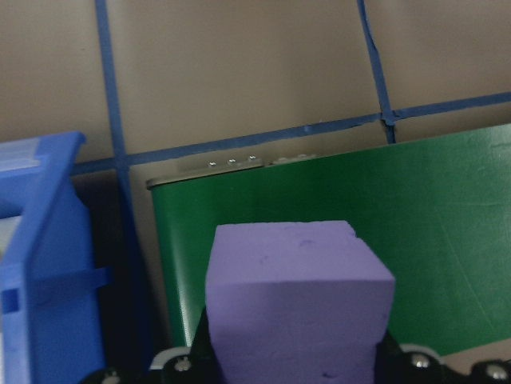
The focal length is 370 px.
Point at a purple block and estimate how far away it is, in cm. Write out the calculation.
Pixel: (299, 292)
Edge pixels: (207, 302), (391, 302)
Size in pixels = 391 − 207 = 184 px
True size ≈ 5.7 cm
Depth = focal length × true size ÷ size in pixels = 370 × 5.7 ÷ 184 = 11.5 cm
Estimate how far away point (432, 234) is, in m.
0.257
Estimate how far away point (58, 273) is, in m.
0.220
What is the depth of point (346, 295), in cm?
11.3
